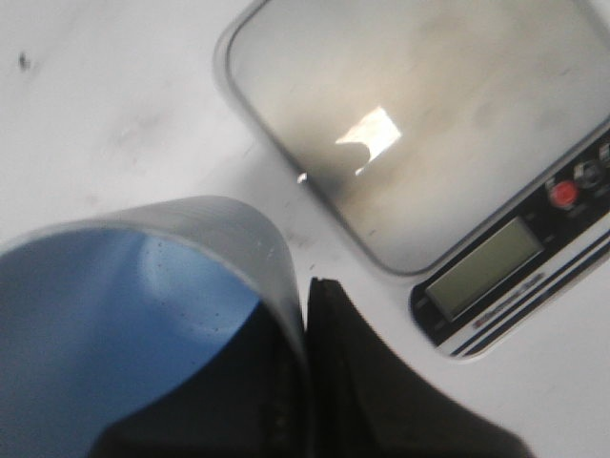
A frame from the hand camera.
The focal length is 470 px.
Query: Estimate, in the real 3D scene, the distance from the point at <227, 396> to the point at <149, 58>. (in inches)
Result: 8.9
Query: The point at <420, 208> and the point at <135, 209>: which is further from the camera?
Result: point at <135, 209>
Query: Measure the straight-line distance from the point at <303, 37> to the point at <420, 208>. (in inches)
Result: 3.7
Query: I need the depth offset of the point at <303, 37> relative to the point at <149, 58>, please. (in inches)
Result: -1.8
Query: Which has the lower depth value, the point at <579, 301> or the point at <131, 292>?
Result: point at <131, 292>
